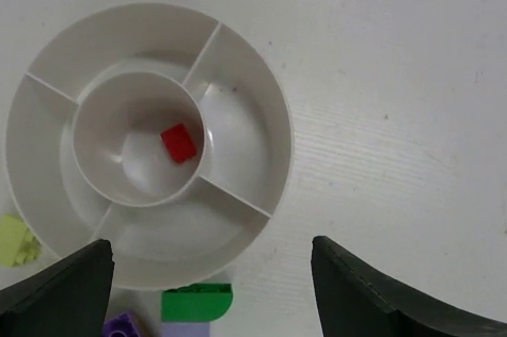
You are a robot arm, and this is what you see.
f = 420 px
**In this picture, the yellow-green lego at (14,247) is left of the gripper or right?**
left

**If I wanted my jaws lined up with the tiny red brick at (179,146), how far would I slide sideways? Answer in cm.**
2.4 to the left

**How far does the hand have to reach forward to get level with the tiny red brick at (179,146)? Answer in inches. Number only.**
4.5

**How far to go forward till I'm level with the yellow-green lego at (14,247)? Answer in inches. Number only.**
2.7

